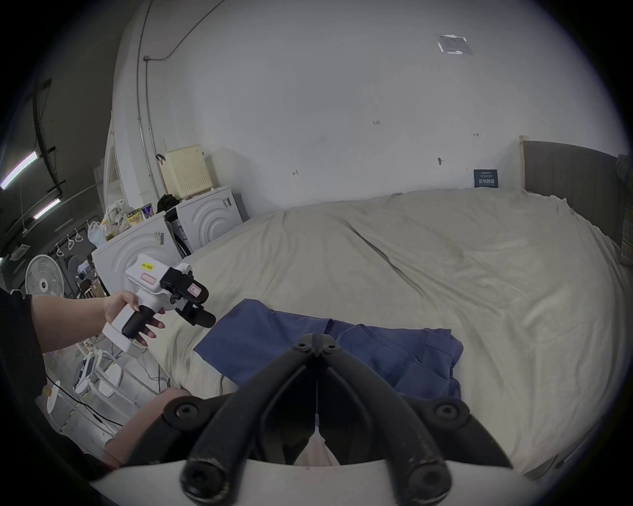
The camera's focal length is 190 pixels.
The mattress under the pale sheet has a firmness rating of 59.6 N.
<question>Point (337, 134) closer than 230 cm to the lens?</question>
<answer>yes</answer>
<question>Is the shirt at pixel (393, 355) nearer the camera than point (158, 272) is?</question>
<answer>yes</answer>
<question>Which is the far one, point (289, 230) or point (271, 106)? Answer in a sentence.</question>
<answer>Between point (271, 106) and point (289, 230), the one that lies farther from the camera is point (271, 106).</answer>
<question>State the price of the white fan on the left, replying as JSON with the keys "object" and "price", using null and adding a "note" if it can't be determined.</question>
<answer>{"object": "white fan", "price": null, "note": "The price can't be told from the photo."}</answer>
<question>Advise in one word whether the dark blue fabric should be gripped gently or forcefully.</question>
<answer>Gently</answer>
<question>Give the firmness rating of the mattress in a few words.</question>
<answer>59.6 N</answer>
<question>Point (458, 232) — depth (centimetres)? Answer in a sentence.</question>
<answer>Point (458, 232) sits 43.1 cm from the camera.</answer>
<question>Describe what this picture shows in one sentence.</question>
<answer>A gripper's black jaws point toward a dark blue piece of cloth on a bed with a pale sheet, while a person on the left holds a white and black handheld device in a room with white walls.</answer>
